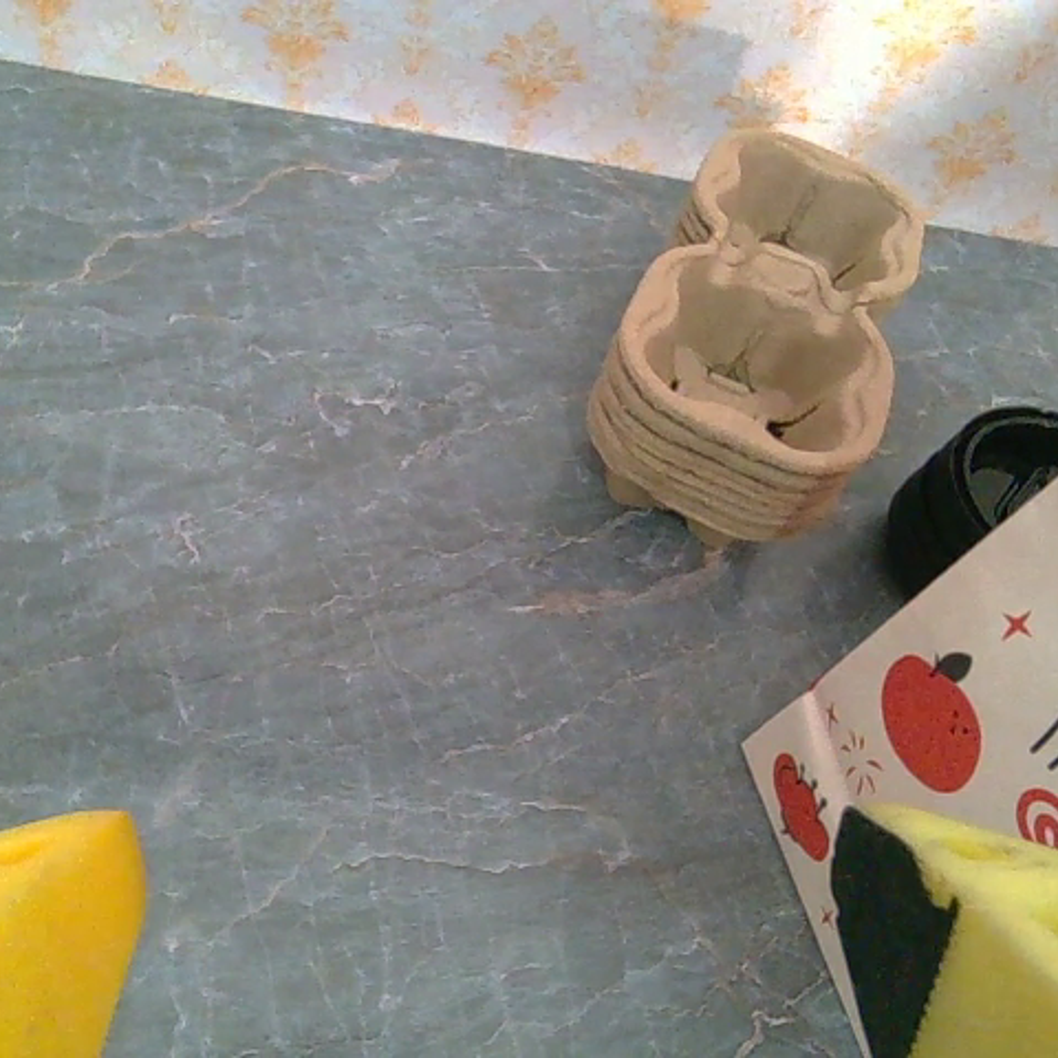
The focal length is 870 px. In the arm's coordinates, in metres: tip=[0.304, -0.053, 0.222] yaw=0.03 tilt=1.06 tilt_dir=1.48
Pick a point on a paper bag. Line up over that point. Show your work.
Paper bag: pixel (1017, 704)
Where the gripper would land: (345, 1020)
Error right in the picture ≈ 0.144 m
Error up in the picture ≈ 0.057 m
Picture right, in the arm's axes = (cos(yaw), sin(yaw)) = (cos(0.03), sin(0.03)) = (1.000, 0.030)
Picture up, in the arm's axes = (-sin(yaw), cos(yaw)) = (-0.030, 1.000)
Move = error right × picture right + error up × picture up = 0.144 × (1.000, 0.030) + 0.057 × (-0.030, 1.000) = (0.142, 0.061) m
Goal = tip + move = (0.304, -0.053) + (0.142, 0.061) = (0.446, 0.008) m
Distance to move = √(0.142² + 0.061²) = 0.155 m
Lined up to begin with (within 0.02 m)? 0.155 ≥ 0.02, so no
